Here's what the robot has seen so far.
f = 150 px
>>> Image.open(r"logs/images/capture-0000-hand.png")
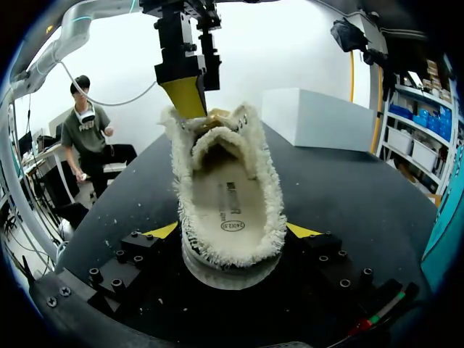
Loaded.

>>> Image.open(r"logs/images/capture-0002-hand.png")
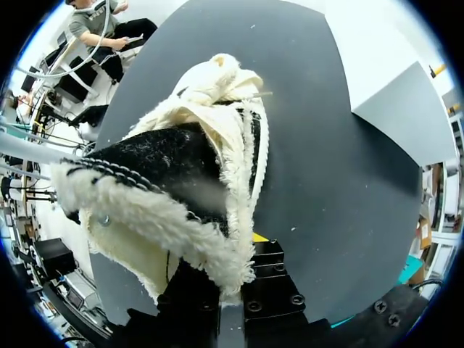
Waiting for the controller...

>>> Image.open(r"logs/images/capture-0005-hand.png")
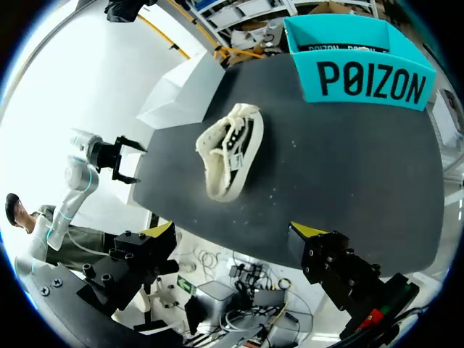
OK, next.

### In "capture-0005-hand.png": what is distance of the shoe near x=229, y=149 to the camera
In camera coordinates, the shoe near x=229, y=149 has a depth of 309 millimetres.

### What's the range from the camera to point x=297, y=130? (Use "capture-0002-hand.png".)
The distance between the lens and point x=297, y=130 is 155 millimetres.

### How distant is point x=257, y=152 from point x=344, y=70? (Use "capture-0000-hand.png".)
The straight-line distance between point x=344, y=70 and point x=257, y=152 is 2147 millimetres.

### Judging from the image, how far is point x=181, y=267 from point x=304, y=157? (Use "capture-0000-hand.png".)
The distance separating point x=181, y=267 and point x=304, y=157 is roughly 290 millimetres.

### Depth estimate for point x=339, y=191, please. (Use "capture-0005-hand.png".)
In camera coordinates, point x=339, y=191 has a depth of 244 millimetres.

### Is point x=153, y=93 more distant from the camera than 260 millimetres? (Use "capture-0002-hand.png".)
No

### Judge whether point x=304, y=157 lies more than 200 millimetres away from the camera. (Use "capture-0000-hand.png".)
Yes

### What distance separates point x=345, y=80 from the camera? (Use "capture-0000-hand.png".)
Looking through the camera, point x=345, y=80 is about 1258 millimetres away.

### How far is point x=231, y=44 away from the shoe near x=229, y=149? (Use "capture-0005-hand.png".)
The shoe near x=229, y=149 lies at a distance from point x=231, y=44 of about 2575 millimetres.

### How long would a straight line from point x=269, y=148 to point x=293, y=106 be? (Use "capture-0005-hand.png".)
The 3D distance between point x=269, y=148 and point x=293, y=106 comes to 134 millimetres.

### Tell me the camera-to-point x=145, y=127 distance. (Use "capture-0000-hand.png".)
Along the camera's viewing axis, point x=145, y=127 is 1402 millimetres out.

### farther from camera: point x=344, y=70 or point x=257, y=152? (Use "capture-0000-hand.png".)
Between point x=344, y=70 and point x=257, y=152, the greater distance from the camera belongs to point x=344, y=70.

